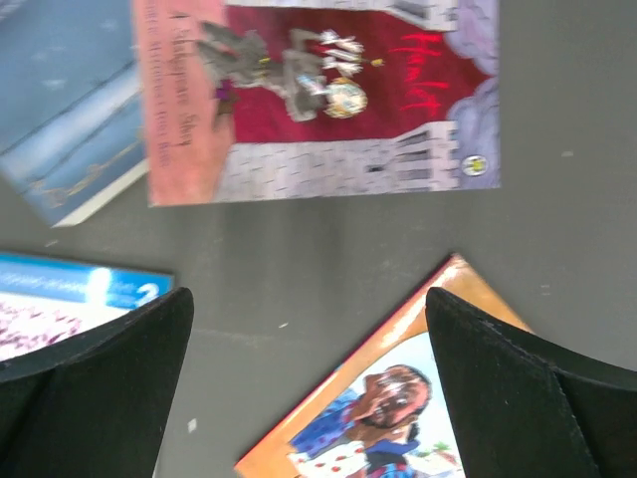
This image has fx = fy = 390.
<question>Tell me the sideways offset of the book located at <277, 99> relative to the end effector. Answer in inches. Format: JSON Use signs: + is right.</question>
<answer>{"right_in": -0.7}</answer>
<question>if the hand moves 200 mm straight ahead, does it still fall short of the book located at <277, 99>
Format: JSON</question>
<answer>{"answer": false}</answer>
